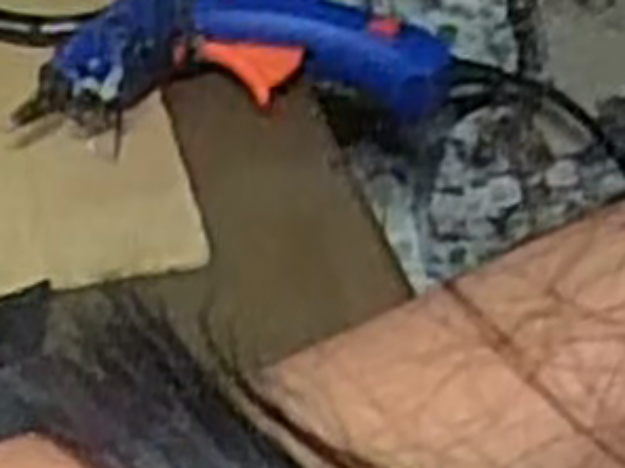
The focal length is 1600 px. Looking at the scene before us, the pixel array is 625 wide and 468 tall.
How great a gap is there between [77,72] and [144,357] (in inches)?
7.50

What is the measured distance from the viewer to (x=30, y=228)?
49.4 centimetres

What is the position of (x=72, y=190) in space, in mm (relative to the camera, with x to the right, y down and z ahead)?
(-77, -14, 508)

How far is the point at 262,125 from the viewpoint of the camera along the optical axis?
52.9 centimetres

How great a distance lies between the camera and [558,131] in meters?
0.578

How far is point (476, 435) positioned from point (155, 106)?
0.257 metres

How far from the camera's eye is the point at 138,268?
488mm

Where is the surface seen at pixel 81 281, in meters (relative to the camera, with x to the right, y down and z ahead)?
(-0.070, 0.014, 0.481)

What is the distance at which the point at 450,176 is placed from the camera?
0.587 m

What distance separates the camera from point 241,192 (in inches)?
20.09

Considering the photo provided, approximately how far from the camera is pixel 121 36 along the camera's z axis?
20.50 inches

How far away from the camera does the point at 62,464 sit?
32.1cm

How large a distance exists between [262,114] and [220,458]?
0.223 meters

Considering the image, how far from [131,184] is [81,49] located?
4.7 centimetres

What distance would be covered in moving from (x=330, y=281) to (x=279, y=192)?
0.133ft

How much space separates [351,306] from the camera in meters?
0.477

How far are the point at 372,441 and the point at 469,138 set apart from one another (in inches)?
10.84

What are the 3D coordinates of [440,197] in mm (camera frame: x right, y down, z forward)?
(47, -14, 597)
